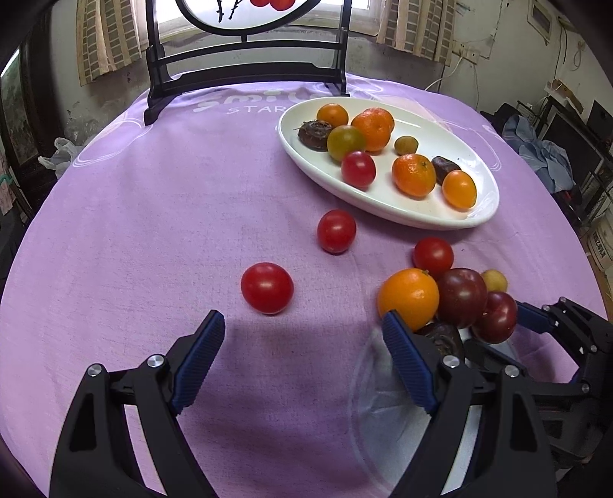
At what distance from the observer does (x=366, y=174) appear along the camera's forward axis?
0.18 metres

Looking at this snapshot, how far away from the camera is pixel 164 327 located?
0.13 meters

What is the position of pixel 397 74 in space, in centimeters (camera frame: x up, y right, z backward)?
(81.8, 43.6, -79.0)

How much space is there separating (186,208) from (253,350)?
0.432ft

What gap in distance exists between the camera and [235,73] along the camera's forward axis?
323mm

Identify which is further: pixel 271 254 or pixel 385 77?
pixel 385 77

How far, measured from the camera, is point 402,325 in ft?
0.32

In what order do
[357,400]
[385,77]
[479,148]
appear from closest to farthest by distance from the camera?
[357,400] → [479,148] → [385,77]

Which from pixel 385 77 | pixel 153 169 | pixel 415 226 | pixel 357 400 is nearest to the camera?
pixel 357 400

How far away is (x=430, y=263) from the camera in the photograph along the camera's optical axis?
14.5 cm

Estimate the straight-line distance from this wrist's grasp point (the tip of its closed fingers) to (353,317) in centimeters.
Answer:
3.5

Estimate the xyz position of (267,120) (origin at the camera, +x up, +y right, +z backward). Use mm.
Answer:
(173, -47, -273)

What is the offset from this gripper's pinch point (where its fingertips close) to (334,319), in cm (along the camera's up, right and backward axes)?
(-0.7, 1.9, -1.0)

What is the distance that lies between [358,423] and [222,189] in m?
0.21

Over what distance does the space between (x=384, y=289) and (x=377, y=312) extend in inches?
0.89

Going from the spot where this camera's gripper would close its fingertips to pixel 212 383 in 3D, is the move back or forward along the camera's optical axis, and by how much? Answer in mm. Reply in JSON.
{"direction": "back", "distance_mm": 18}

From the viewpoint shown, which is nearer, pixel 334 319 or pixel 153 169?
pixel 334 319

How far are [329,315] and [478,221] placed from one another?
14.0 cm

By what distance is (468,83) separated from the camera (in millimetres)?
742

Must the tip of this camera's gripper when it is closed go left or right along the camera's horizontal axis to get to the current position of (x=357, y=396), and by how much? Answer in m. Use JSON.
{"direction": "right", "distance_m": 0.031}

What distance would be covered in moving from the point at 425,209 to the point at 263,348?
175 mm

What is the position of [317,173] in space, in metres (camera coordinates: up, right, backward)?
(0.056, 0.010, -0.161)

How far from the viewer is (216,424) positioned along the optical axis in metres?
0.10

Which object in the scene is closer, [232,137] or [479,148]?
[232,137]

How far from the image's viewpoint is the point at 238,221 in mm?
179

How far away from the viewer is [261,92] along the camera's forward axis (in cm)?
34.7
